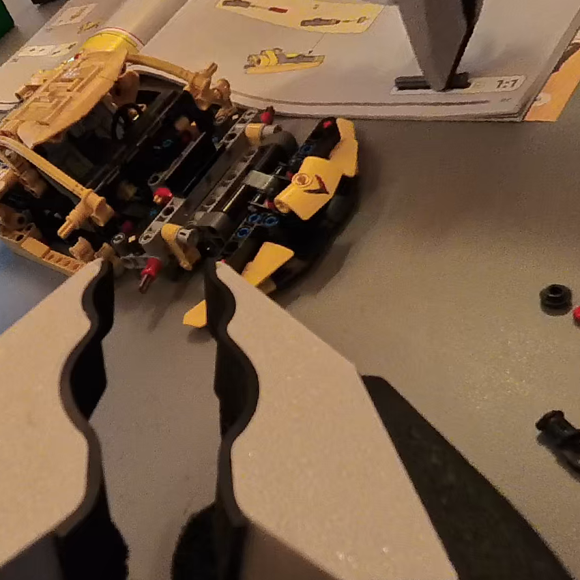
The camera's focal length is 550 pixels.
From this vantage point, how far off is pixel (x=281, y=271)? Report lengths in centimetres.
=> Approximately 22.3 centimetres
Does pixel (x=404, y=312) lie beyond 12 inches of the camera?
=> No
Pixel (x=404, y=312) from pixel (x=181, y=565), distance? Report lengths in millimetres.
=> Approximately 111 millimetres
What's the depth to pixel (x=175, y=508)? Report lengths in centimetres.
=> Approximately 17.4 centimetres
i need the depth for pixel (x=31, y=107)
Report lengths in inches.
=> Approximately 10.2 inches
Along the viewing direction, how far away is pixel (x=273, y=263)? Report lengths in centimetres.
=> Approximately 21.4 centimetres
